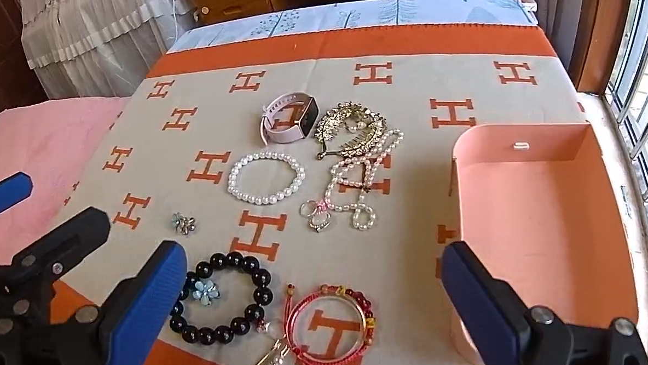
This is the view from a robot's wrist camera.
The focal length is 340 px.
Gust hitting the pink tray at (538, 213) on its outward-facing side: would it move right or left in the photo? Format: JSON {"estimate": "left"}
With columns numbered from the left edge, is the column shift that would bring the pink tray at (538, 213) to the centre negative or positive? Format: JSON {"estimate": "negative"}
